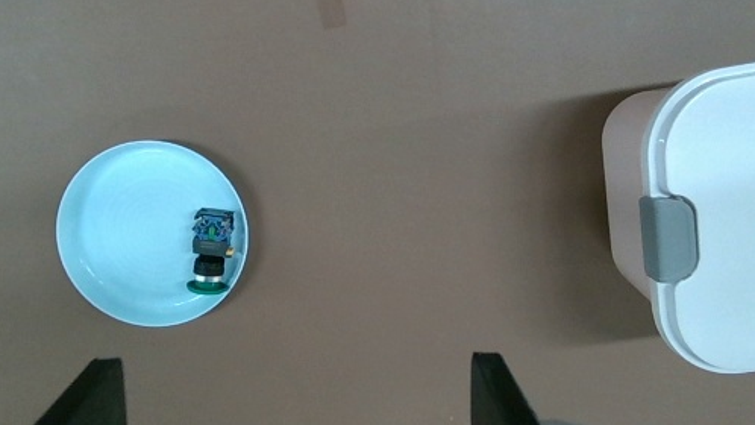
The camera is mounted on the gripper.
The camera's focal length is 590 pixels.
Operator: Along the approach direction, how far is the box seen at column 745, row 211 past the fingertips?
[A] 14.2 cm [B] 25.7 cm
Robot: [B]
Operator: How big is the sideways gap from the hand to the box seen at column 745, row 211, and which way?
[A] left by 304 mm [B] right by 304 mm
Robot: [B]
